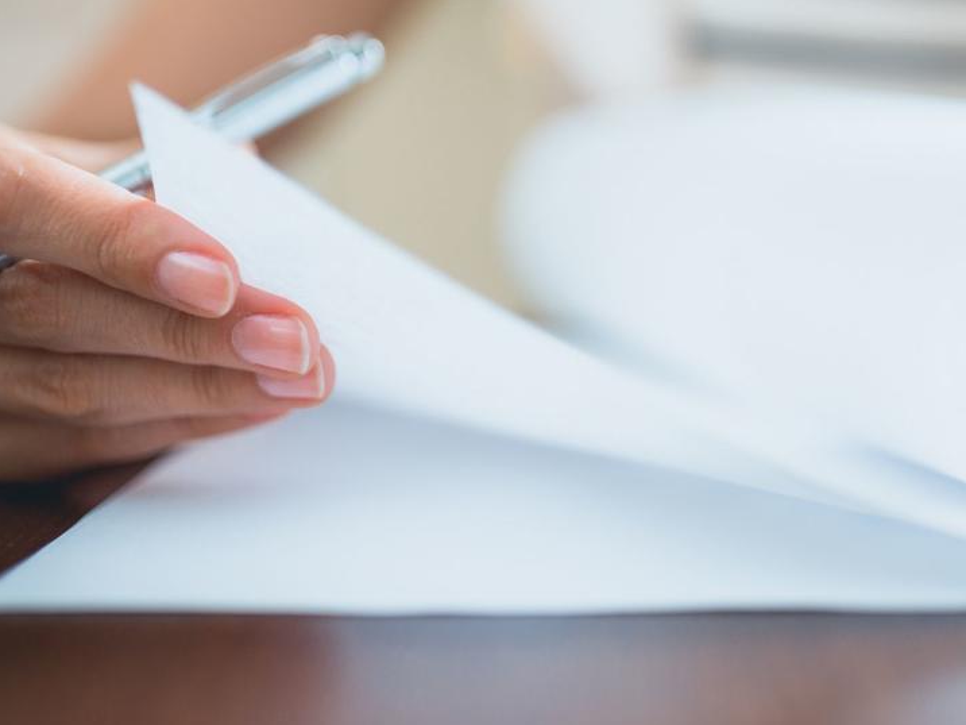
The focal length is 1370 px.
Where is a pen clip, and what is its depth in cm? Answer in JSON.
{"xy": [275, 74], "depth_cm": 25.3}
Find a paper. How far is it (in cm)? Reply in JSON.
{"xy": [644, 452], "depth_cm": 23.4}
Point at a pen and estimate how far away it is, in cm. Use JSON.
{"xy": [221, 115], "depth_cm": 25.2}
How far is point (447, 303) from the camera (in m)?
0.215
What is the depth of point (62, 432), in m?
0.240
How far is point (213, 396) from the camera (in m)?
0.223
